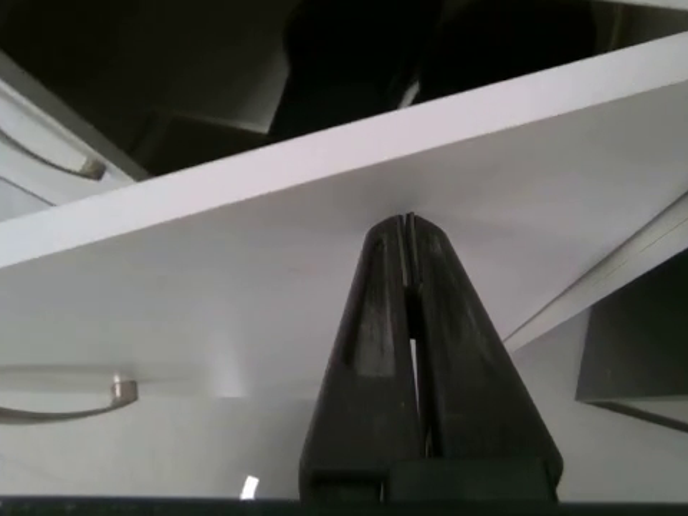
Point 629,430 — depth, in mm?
About 833 millimetres from the camera.
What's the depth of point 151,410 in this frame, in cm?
The camera is 100.7 centimetres from point 151,410.
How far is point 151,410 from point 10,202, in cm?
I get 64.1 centimetres.
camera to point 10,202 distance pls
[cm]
About 120.5 centimetres from the camera.
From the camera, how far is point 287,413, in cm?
Roughly 95.7 centimetres.
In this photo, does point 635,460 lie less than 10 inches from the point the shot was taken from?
No.
